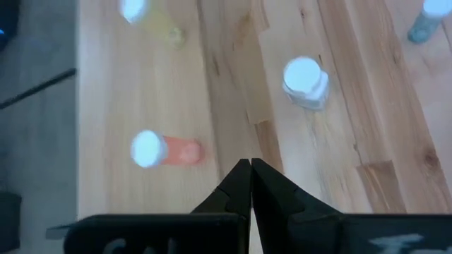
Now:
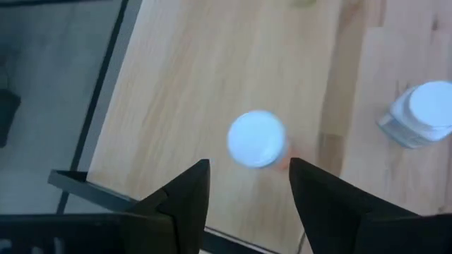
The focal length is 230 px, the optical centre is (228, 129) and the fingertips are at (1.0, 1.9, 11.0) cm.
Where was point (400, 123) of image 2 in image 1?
[292, 96]
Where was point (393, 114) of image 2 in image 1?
[286, 92]
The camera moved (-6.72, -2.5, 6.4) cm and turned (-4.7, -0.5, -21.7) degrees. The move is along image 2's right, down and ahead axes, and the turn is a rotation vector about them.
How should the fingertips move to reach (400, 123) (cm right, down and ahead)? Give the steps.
In image 1: (292, 96)
Lens distortion: small
Corrected for the turn = (292, 96) rotated by (4.7, 0.5, 21.7) degrees = (306, 104)
Parallax in x = 306 − 400 = -94 px
Pixels from centre = 306 − 228 = 78 px
Depth = (focal length × move right − pixels from centre × move ahead) ÷ parallax = (230 × (-6.72) − 78 × 6.4) ÷ (-94) = (-1545.6 − 499.2) ÷ (-94) = -2044.8 ÷ (-94) = 21.8 cm
Right of the camera ≈ 16.5 cm
Down from the camera ≈ -0.5 cm
Offset = (right, down, depth) − fingertips = (16.5, -0.5, 21.8) − (1.0, 1.9, 11.0) = (15.5, -2.4, 10.8) cm
Would the fingertips close on that exact spot? no
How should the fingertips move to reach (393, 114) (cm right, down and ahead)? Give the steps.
In image 1: (286, 92)
Lens distortion: small
Corrected for the turn = (286, 92) rotated by (4.7, 0.5, 21.7) degrees = (302, 98)
Parallax in x = 302 − 393 = -91 px
Pixels from centre = 302 − 228 = 74 px
Depth = (focal length × move right − pixels from centre × move ahead) ÷ parallax = (230 × (-6.72) − 74 × 6.4) ÷ (-91) = (-1545.6 − 473.6) ÷ (-91) = -2019.2 ÷ (-91) = 22.2 cm
Right of the camera ≈ 16.1 cm
Down from the camera ≈ -1.5 cm
Offset = (right, down, depth) − fingertips = (16.1, -1.5, 22.2) − (1.0, 1.9, 11.0) = (15.1, -3.4, 11.2) cm
Would the fingertips close on that exact spot? no
